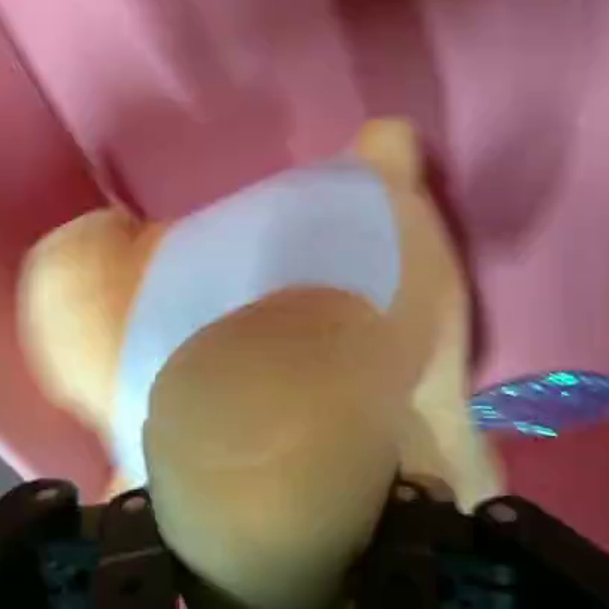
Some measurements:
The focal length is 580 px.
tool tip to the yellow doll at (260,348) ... 5.9 cm
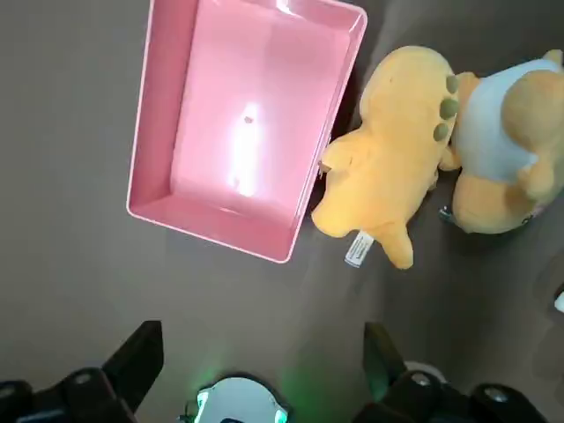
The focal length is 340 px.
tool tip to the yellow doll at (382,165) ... 29.0 cm
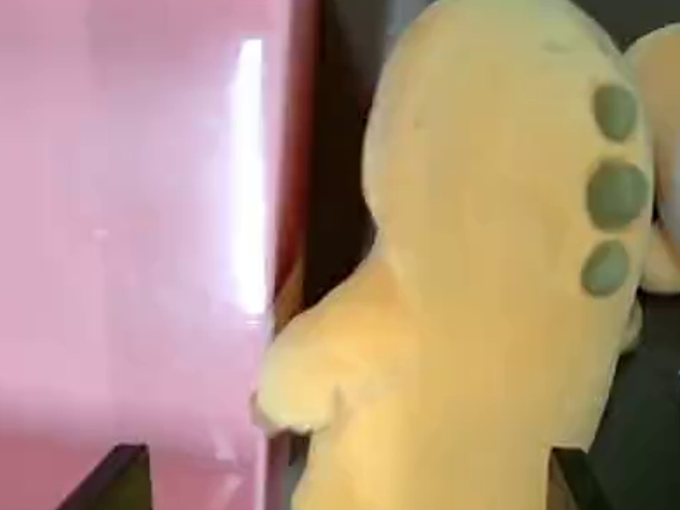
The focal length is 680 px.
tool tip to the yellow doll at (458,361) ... 9.0 cm
